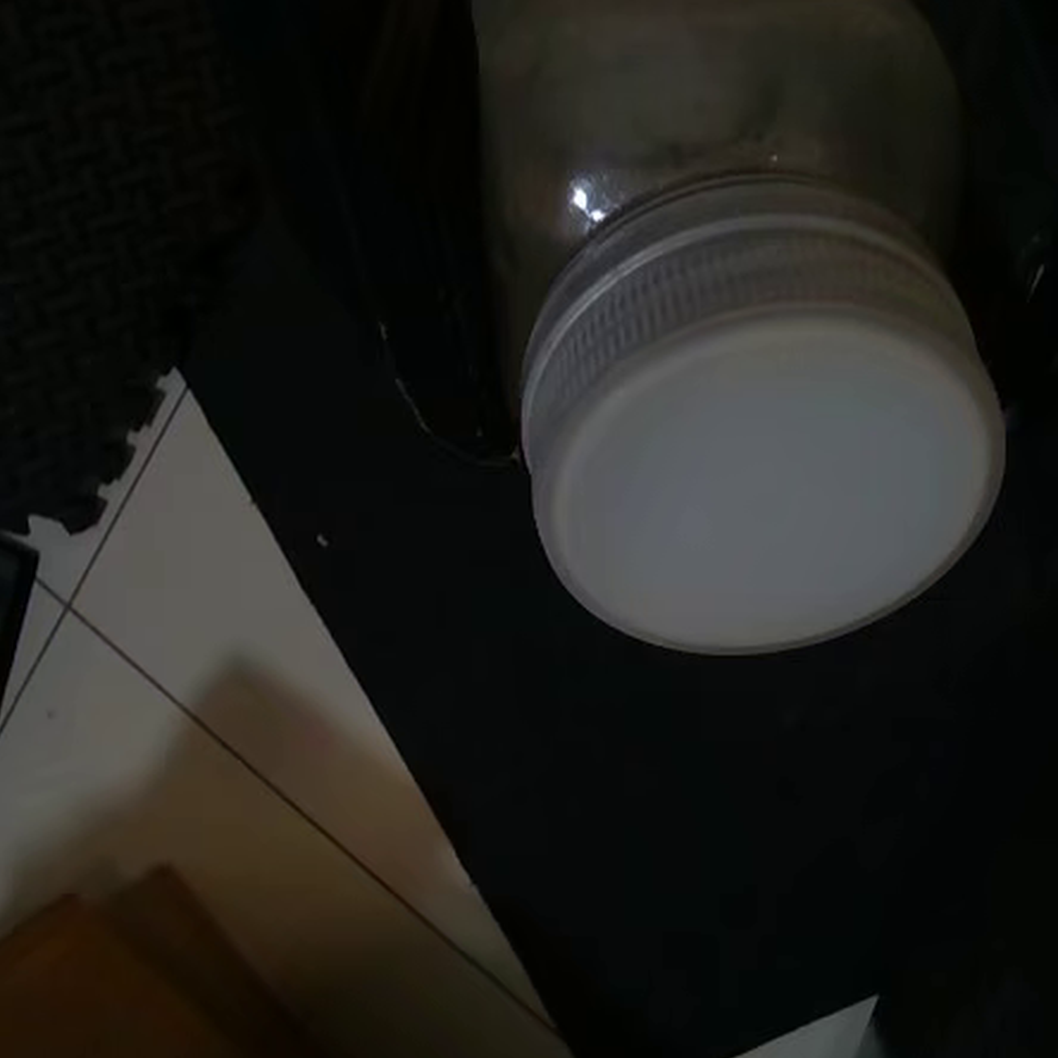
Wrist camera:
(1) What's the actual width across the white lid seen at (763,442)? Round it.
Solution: Approximately 3 cm.
